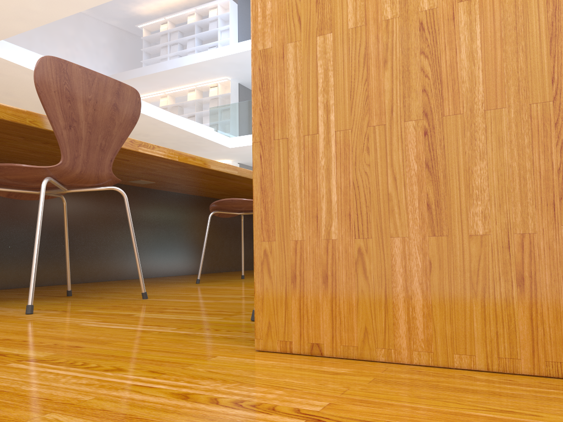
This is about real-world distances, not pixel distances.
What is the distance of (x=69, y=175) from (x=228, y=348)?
3.00 feet

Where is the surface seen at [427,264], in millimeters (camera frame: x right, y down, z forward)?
(183, 67, 610)

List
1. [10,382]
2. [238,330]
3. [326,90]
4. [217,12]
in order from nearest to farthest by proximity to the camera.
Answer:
[10,382] < [326,90] < [238,330] < [217,12]

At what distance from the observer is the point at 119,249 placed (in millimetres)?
2796

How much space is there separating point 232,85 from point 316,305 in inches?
459

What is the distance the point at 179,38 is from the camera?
12552mm

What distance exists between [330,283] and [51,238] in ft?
6.96

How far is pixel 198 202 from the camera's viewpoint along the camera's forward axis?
11.4ft

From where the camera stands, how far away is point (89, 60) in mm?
13242

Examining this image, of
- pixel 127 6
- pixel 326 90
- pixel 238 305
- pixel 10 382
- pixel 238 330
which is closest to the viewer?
pixel 10 382

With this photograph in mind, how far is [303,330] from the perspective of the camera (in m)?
0.68

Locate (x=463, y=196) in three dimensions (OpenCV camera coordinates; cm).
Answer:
(22, -2, 60)

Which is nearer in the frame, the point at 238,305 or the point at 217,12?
the point at 238,305

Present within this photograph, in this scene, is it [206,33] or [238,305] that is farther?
[206,33]

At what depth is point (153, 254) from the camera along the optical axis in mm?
3045

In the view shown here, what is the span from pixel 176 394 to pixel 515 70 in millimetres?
530

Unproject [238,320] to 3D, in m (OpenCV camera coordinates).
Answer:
(-0.09, 0.24, 1.05)

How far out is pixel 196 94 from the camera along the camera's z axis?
12.3 meters

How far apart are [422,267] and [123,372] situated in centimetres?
39

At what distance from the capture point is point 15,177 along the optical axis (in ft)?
4.54

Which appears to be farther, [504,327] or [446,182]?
[446,182]

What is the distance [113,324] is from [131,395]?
557 millimetres

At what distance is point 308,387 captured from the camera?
1.71ft
